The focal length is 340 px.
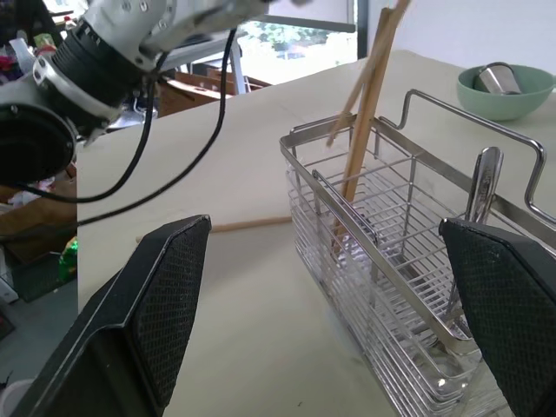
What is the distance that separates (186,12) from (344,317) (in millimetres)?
260

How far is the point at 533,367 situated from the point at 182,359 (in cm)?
7.1

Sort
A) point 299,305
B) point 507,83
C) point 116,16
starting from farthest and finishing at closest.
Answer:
1. point 507,83
2. point 299,305
3. point 116,16

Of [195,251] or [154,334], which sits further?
[195,251]

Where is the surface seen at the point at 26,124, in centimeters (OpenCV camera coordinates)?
(-17.5, -6.0, 24.0)

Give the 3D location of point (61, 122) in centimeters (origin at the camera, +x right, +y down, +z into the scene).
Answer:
(-15.8, -6.5, 25.3)

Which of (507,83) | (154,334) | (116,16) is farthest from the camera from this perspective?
(507,83)

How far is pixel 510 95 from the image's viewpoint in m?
0.519

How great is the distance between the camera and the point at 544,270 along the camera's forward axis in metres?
0.065

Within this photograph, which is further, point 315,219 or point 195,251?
point 315,219

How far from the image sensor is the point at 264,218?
42.9cm

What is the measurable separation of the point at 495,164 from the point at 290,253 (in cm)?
24.0

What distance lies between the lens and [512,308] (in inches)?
2.74

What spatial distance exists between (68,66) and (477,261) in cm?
28.2

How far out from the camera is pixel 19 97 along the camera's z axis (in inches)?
9.47

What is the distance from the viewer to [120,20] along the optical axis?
0.753 ft

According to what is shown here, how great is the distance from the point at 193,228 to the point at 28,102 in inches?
9.09

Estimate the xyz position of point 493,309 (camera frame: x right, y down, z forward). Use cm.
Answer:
(4.9, 2.3, 7.6)

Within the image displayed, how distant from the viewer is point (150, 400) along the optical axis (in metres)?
0.065

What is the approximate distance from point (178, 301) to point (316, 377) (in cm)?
23.2

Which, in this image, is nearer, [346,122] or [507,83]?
[346,122]

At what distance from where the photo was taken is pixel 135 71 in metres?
0.257

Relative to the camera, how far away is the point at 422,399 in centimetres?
19.6
